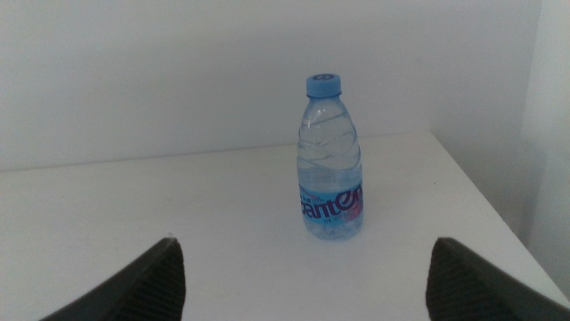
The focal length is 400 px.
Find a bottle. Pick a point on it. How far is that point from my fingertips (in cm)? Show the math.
Where the fingertips would meet: pixel (307, 267), depth ~ 11.9 cm
Bottle: pixel (329, 166), depth ~ 37.3 cm
Forward = object depth - fingertip depth = 37.3 - 11.9 = 25.4 cm
Right of the fingertips ~ 3.5 cm
Down from the fingertips ~ -2.5 cm
Total distance = sqrt(forward**2 + right**2 + down**2) = sqrt(25.4**2 + 3.5**2 + (-2.5)**2) = 25.8 cm
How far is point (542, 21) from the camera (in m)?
0.544
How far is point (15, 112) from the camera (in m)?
0.637
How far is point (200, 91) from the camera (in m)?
0.617
